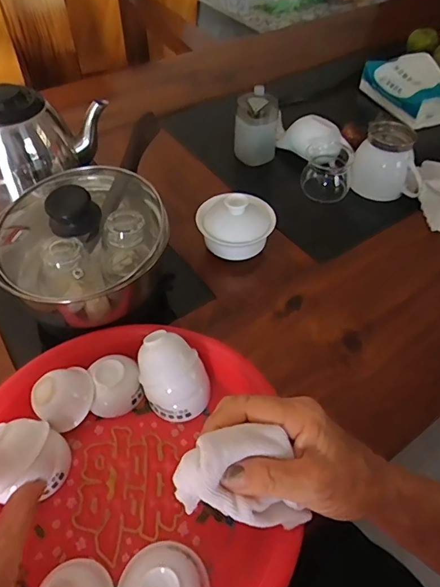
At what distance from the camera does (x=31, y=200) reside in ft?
1.587

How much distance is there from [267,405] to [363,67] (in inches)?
27.57

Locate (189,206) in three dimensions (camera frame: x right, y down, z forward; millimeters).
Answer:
(-38, -110, 554)

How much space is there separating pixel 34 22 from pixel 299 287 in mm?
1228

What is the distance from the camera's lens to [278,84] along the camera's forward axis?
0.817m

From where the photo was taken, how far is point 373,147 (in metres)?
0.538

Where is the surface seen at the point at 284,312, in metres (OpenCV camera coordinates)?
(0.066, 0.020, 0.459)

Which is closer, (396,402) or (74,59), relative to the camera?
(396,402)

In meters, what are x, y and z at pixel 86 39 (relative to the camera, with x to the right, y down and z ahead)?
(-0.460, -0.874, 1.495)

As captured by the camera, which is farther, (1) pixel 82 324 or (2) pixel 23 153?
(2) pixel 23 153

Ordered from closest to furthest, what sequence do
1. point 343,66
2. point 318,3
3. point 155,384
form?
point 155,384, point 343,66, point 318,3

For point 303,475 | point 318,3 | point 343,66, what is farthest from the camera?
point 318,3

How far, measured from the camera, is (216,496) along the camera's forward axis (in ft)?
0.857

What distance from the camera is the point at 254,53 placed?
2.637 feet

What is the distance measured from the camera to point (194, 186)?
1.900 ft

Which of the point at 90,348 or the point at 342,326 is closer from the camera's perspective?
the point at 90,348

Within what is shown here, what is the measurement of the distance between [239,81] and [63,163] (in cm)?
48.3

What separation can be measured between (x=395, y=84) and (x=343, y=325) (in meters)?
0.480

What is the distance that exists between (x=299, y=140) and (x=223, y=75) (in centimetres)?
35.0

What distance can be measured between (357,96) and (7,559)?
2.677 ft

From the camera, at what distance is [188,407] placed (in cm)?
37.5

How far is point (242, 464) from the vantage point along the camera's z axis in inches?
10.41

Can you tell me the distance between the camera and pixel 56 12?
48.20 inches
